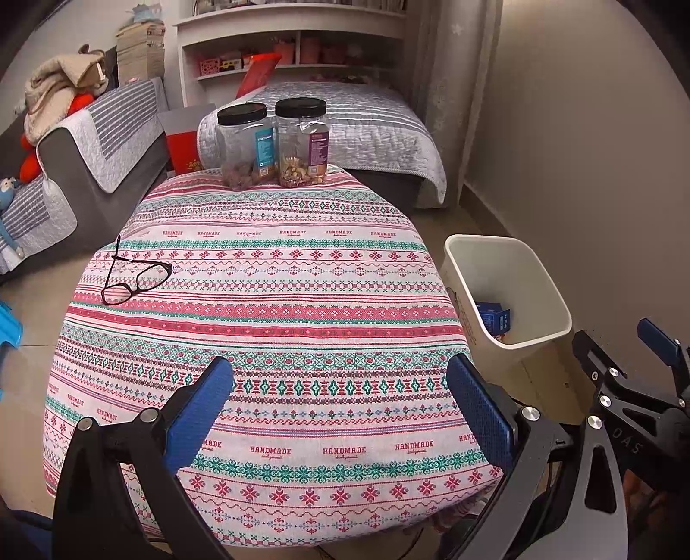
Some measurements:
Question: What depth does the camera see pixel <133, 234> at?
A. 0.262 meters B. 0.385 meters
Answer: B

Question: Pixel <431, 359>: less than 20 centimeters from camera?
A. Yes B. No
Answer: B

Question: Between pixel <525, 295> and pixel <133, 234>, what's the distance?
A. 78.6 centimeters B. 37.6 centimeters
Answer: A

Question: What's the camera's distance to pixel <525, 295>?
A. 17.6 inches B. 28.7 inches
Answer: A

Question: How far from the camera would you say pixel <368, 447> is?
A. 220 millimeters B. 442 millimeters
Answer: A

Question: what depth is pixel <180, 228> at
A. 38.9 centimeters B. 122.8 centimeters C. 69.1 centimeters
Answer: A

